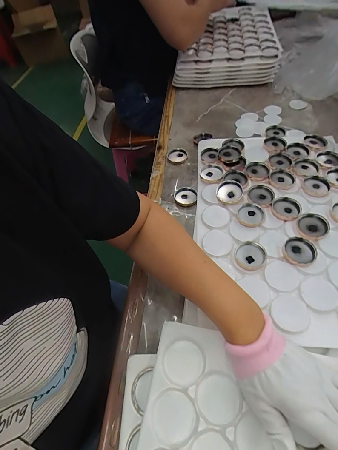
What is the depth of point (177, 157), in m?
0.58
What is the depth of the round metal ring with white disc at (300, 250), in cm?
38.6
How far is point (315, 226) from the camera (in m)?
0.40
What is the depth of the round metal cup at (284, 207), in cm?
43.8
